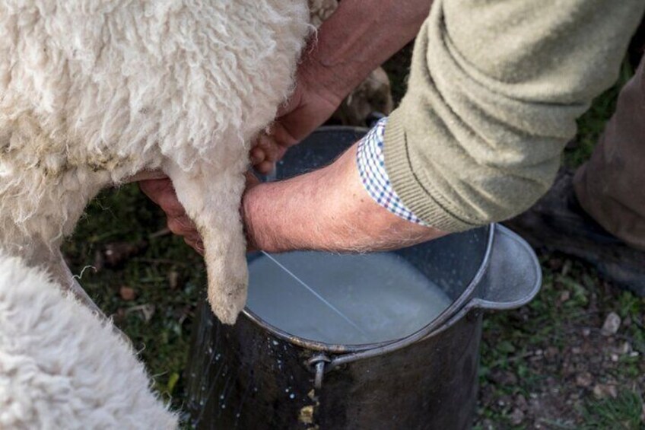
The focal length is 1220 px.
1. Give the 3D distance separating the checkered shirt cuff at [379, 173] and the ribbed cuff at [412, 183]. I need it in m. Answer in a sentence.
The 3D distance between the checkered shirt cuff at [379, 173] and the ribbed cuff at [412, 183] comes to 0.051 metres.
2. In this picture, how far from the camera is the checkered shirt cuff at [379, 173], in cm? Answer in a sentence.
The camera sees the checkered shirt cuff at [379, 173] at a depth of 110.8 centimetres.
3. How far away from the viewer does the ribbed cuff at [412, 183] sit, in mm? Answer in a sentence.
From the lens, the ribbed cuff at [412, 183] is about 1066 millimetres away.
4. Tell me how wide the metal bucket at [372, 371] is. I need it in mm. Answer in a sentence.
The real-world width of the metal bucket at [372, 371] is close to 333 millimetres.
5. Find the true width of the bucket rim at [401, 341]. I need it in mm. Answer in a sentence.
Side to side, the width of the bucket rim at [401, 341] is about 243 millimetres.
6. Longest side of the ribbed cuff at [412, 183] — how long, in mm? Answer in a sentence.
The true length of the ribbed cuff at [412, 183], not its pixel size, is 105 millimetres.
